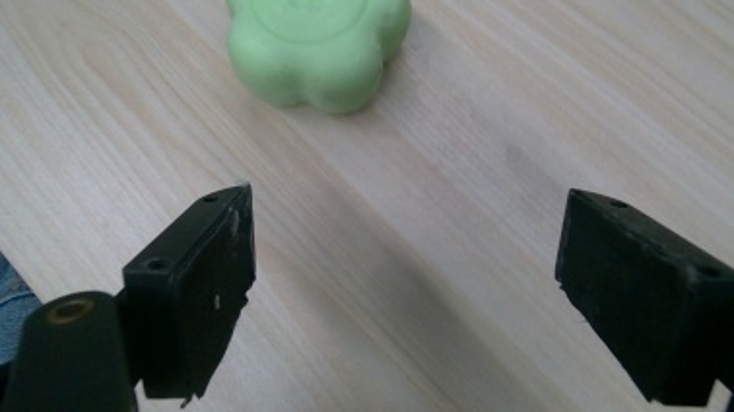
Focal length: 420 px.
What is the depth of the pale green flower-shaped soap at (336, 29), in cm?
14.0
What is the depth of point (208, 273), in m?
0.073
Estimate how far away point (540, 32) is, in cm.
17.1
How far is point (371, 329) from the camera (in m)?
0.146
